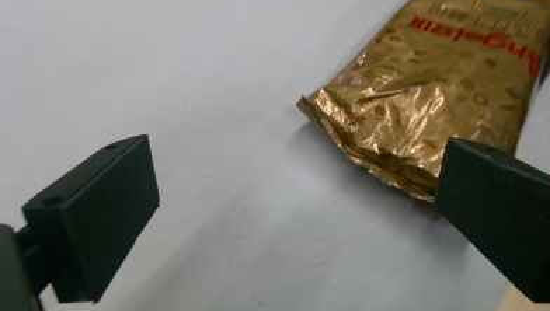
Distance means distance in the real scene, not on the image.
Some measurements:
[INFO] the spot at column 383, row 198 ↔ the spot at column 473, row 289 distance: 5 cm.
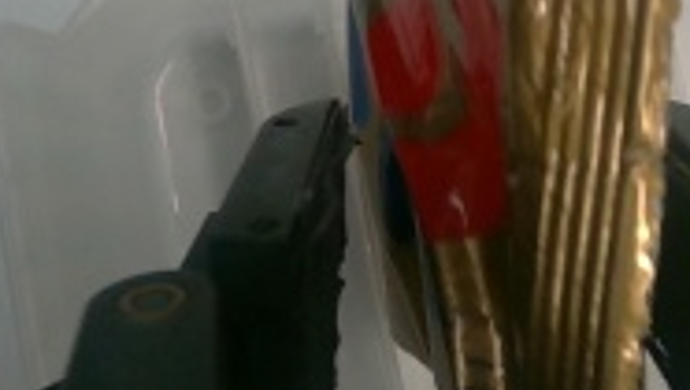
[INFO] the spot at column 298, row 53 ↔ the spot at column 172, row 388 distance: 19 cm.
